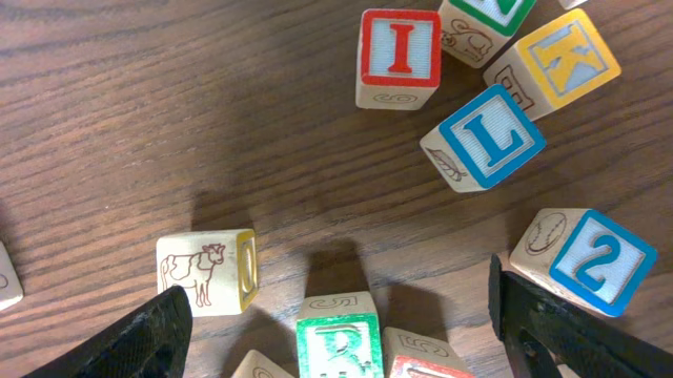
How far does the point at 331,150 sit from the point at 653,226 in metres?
0.150

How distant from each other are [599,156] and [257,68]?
6.47 inches

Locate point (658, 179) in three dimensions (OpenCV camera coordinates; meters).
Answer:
(0.149, -0.004, 0.155)

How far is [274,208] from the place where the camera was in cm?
15.7

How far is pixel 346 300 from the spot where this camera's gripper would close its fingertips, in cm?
4.5

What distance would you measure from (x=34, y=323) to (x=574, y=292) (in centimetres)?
22.6

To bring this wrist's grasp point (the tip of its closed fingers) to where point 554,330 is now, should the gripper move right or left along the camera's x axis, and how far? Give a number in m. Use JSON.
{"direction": "right", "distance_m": 0.046}

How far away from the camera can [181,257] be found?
12.4cm

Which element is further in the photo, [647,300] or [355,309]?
[647,300]

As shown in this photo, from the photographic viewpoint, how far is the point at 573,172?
156 mm

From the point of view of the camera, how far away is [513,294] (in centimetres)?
8.6

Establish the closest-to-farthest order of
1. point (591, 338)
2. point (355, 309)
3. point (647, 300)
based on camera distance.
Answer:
point (591, 338), point (355, 309), point (647, 300)

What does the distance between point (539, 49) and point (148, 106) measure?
0.169 meters

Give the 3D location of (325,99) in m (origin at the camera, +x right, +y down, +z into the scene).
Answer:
(-0.003, -0.041, 0.160)

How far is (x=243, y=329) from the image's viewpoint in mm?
153

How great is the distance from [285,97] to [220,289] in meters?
0.089

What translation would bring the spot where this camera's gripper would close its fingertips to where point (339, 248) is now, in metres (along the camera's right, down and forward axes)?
(0.003, -0.007, 0.060)

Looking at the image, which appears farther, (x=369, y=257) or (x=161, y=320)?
(x=369, y=257)

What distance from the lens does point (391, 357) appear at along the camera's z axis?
4.97 inches

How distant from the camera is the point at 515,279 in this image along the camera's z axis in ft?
0.288

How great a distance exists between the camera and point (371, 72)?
0.129 m

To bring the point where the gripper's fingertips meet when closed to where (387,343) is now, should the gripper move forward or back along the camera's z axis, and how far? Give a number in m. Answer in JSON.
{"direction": "forward", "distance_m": 0.045}

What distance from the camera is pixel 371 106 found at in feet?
0.509

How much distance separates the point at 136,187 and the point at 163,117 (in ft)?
0.116

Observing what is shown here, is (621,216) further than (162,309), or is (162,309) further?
(621,216)

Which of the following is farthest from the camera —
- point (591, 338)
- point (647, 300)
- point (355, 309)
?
point (647, 300)

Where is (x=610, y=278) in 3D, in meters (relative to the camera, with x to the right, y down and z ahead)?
(0.100, 0.033, 0.122)
